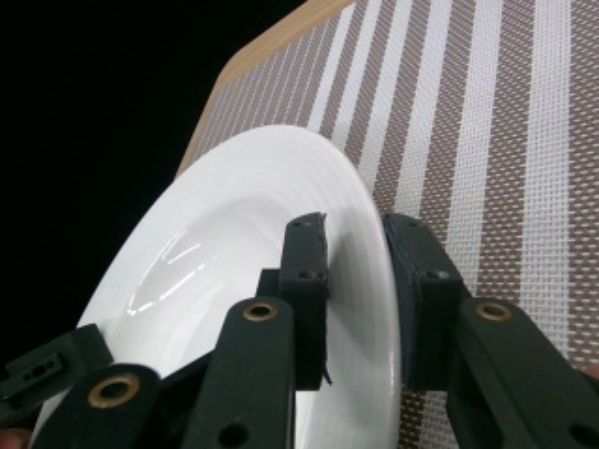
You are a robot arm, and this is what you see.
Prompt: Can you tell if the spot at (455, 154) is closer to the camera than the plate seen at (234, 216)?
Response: Yes.

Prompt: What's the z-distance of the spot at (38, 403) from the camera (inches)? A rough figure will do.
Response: The camera is 7 in from the spot at (38, 403).

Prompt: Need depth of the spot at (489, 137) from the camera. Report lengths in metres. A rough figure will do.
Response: Depth: 0.13 m.

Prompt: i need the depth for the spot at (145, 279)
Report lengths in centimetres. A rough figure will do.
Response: Estimated at 21 cm.

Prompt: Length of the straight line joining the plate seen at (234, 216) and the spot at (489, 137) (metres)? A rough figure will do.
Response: I'd say 0.11 m.

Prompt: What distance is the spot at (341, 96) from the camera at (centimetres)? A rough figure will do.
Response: Close to 20 cm.

